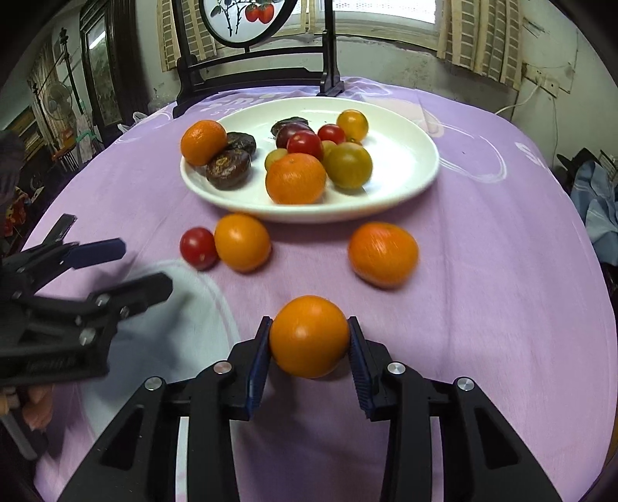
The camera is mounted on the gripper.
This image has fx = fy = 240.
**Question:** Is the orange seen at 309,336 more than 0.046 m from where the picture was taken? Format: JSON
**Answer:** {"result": true}

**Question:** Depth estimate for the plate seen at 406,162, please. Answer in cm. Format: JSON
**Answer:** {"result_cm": 20.7}

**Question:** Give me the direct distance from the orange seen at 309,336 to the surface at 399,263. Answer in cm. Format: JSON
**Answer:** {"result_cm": 6.4}

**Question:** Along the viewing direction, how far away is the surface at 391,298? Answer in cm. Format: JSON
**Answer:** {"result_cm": 13.9}

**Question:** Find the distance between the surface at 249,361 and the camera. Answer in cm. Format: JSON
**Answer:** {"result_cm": 8.5}

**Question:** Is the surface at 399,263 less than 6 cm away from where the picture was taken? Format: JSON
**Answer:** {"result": false}

